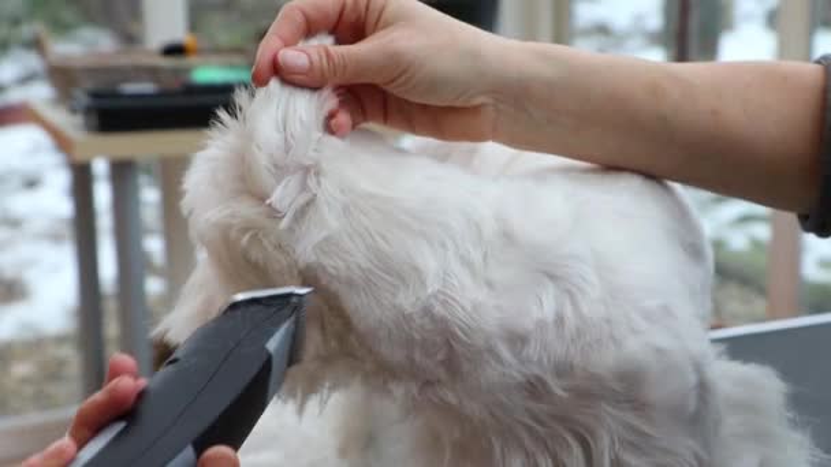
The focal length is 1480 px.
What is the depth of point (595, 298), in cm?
138.9
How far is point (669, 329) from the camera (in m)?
1.409
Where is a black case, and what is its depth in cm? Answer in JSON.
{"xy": [151, 107], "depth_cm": 295.9}
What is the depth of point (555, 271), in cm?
138.5
